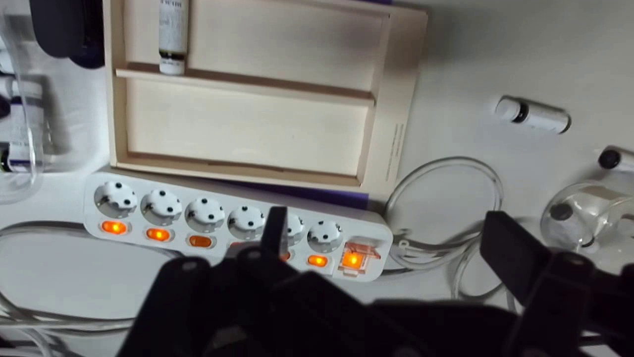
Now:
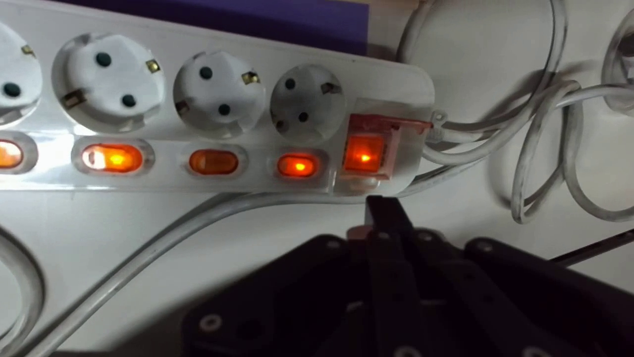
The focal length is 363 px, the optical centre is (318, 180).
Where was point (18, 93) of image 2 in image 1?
[213, 217]
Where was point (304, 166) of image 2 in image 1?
[320, 261]
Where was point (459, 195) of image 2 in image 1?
[425, 285]
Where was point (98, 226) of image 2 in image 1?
hidden
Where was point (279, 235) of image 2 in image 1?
hidden
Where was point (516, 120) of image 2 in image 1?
[456, 251]
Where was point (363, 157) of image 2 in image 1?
[352, 261]
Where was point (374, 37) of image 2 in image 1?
[373, 197]
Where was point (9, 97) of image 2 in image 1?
[210, 218]
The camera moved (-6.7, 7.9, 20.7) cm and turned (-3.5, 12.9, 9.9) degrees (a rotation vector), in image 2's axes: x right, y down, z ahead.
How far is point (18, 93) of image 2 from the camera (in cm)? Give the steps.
Same point in image 1: (213, 217)
Lens distortion: small
With the camera's turn undone = (213, 217) rotated by (3.5, -12.9, -9.9) degrees = (125, 224)
Parallax in y = 224 − 93 = 131 px
Pixels from centre = 224 − 180 = 44 px
Depth = (focal length × move down − pixels from centre × move ahead) ÷ parallax = (363 × 7.9 − 44 × 20.7) ÷ 131 = (2867.7 − 910.8) ÷ 131 = 1956.9 ÷ 131 = 14.9 cm
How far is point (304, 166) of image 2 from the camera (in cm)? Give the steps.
Same point in image 1: (320, 261)
Lens distortion: small
With the camera's turn undone = (320, 261) rotated by (3.5, -12.9, -9.9) degrees = (250, 245)
Parallax in y = 245 − 166 = 79 px
Pixels from centre = 245 − 180 = 65 px
Depth = (focal length × move down − pixels from centre × move ahead) ÷ parallax = (363 × 7.9 − 65 × 20.7) ÷ 79 = (2867.7 − 1345.5) ÷ 79 = 1522.2 ÷ 79 = 19.3 cm
